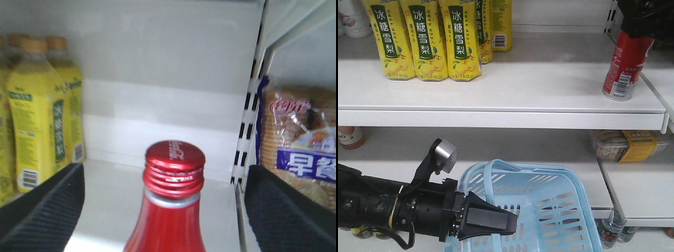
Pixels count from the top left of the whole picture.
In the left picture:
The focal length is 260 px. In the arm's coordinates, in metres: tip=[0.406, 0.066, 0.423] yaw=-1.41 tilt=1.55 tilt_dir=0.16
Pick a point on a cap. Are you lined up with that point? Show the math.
Cap: at (175, 165)
Where the gripper would land if lowered vertically: (168, 181)
Offset right in the picture ≈ 0.002 m
Offset up in the picture ≈ -0.012 m, after correcting for the viewing angle (in raw pixels, the point is above the landing spot)
Picture right, in the arm's axes = (cos(yaw), sin(yaw)) = (cos(-1.41), sin(-1.41)) = (0.160, -0.987)
Picture up, in the arm's axes = (-sin(yaw), cos(yaw)) = (0.987, 0.160)
Move = offset right · picture right + offset up · picture up = 0.002 · (0.160, -0.987) + (-0.012) · (0.987, 0.160) = (-0.012, -0.004) m
Target = tip + move = (0.406, 0.066) + (-0.012, -0.004) = (0.394, 0.062) m
Length of the move = √((-0.012)² + (-0.004)²) = 0.013 m
Lined up (within 0.02 m)? 0.013 < 0.02, so yes
